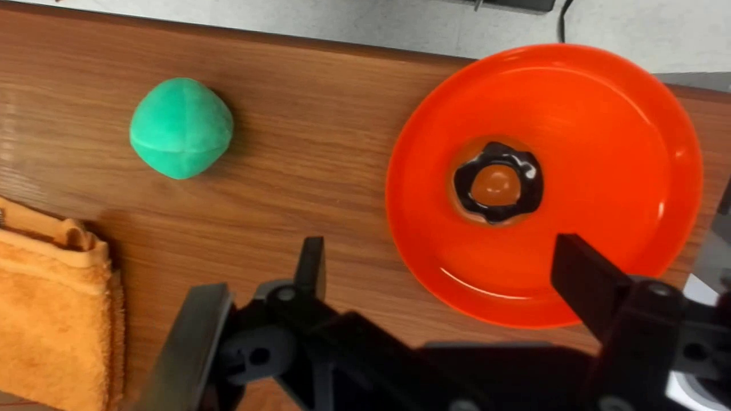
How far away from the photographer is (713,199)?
10.20 inches

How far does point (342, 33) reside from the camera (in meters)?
1.03

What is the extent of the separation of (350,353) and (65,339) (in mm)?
367

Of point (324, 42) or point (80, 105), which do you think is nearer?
point (324, 42)

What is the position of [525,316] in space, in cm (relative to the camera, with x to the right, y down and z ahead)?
(10.9, 7.5, 28.8)

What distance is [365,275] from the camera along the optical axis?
316 millimetres

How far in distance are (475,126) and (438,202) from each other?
0.06 m

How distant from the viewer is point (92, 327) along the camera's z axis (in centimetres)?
33.6

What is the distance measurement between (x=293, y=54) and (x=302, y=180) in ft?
0.28

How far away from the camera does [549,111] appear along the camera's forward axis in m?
0.26

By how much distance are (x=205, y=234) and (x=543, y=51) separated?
26.9 centimetres

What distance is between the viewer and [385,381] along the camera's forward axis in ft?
0.26

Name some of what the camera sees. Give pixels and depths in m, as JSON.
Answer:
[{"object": "green ball", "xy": [182, 128], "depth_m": 0.251}, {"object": "round orange-red plate", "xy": [614, 177], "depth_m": 0.265}]

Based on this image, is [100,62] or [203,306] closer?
[203,306]

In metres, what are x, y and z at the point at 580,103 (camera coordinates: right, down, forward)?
(0.130, -0.063, 0.255)

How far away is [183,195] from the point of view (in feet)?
1.06

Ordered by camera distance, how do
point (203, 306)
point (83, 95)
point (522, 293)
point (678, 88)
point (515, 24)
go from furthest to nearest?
1. point (515, 24)
2. point (83, 95)
3. point (522, 293)
4. point (678, 88)
5. point (203, 306)

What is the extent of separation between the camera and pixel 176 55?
0.30 metres
